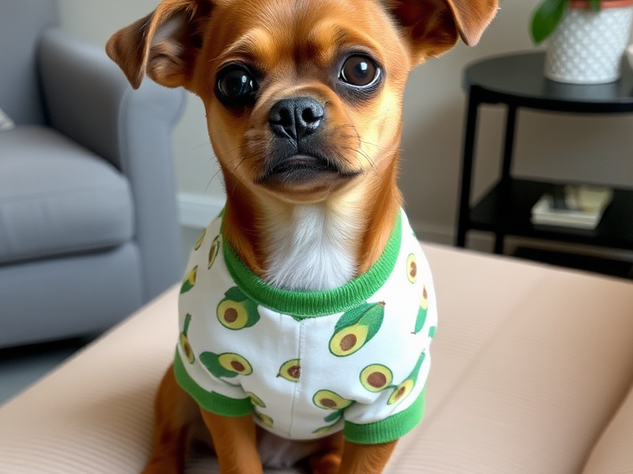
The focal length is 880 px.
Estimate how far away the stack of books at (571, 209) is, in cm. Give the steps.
Edge pixels: (532, 206), (603, 212)
Real size ≈ 18.2 cm
Size in the image = sqrt((603 - 532)^2 + (212 - 206)^2) = 71 px
Depth = focal length * real size / size in the image = 880 * 18.2 / 71 = 225.6 cm
